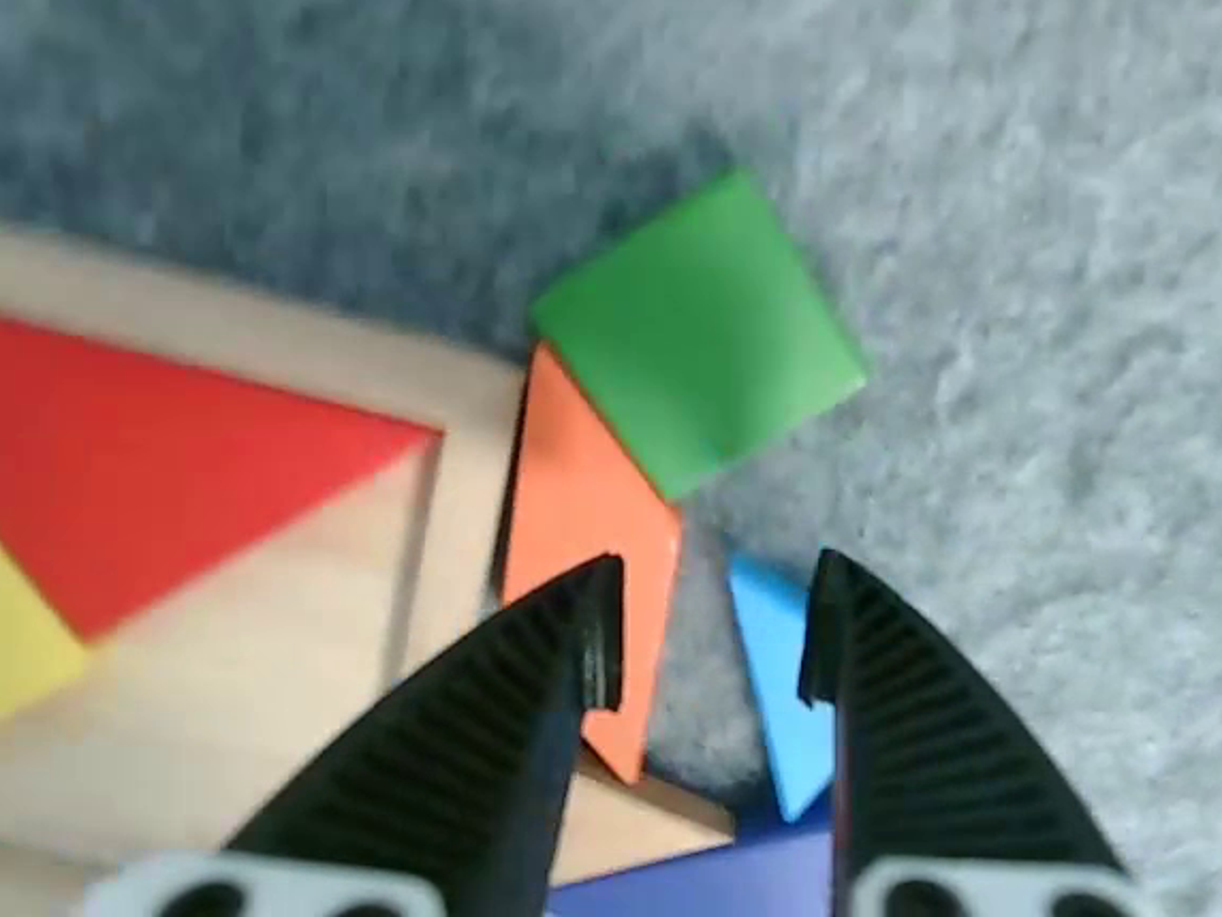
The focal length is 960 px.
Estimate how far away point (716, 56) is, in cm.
13.2
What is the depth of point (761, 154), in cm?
13.5
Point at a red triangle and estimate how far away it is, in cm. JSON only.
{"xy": [135, 469], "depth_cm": 14.1}
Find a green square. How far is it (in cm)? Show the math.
Position in the image: (699, 334)
Edge pixels: (595, 403), (808, 272)
Size in the image = sqrt((808 - 595)^2 + (403 - 272)^2) = 250 px
Real size ≈ 3.5 cm
Depth = focal length * real size / size in the image = 960 * 3.5 / 250 = 13.4 cm
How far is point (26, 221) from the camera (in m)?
0.141
